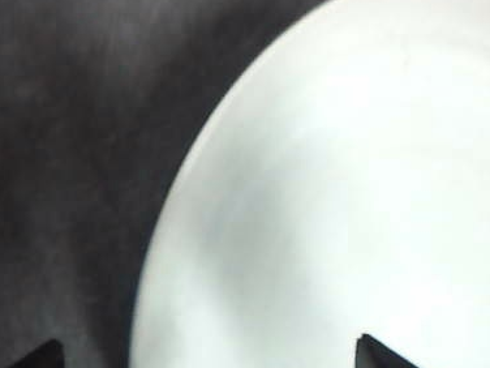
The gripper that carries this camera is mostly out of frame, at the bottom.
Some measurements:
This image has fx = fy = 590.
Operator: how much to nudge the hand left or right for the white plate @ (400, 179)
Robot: About 6.0 centimeters right.
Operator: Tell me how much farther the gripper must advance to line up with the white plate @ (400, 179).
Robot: Approximately 7.8 centimeters.
